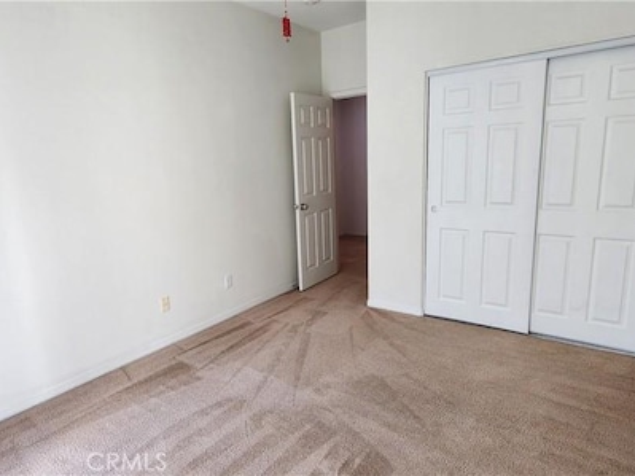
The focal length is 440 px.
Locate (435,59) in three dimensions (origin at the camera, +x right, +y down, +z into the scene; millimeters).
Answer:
(809, -1247, 3170)

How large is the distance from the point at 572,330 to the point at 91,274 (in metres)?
3.15

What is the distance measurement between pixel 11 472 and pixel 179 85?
2.44m

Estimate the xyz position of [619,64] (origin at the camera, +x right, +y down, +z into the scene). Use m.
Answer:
(1.73, -1.00, 2.72)

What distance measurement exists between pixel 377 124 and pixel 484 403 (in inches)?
82.8

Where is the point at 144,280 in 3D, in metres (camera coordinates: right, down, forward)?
(-1.19, 0.29, 2.90)

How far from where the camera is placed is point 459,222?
336 cm

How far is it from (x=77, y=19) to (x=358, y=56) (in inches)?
101

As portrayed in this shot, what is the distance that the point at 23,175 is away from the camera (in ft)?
7.22

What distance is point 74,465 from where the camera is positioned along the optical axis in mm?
1880

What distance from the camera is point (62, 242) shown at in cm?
242

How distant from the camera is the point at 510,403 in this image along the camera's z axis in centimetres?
238

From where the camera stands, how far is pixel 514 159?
10.1 ft

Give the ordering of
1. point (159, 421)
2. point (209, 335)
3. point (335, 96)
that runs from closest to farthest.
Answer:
point (159, 421), point (209, 335), point (335, 96)

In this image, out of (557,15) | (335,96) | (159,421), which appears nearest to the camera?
(159,421)

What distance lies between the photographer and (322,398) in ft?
7.87

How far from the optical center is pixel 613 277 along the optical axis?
9.60ft

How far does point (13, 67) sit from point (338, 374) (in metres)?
2.44

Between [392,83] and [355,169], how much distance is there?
3.88 meters

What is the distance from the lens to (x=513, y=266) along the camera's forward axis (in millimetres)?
3222

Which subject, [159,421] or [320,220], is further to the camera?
[320,220]

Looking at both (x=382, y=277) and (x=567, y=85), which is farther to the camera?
(x=382, y=277)

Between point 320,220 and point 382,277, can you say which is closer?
point 382,277
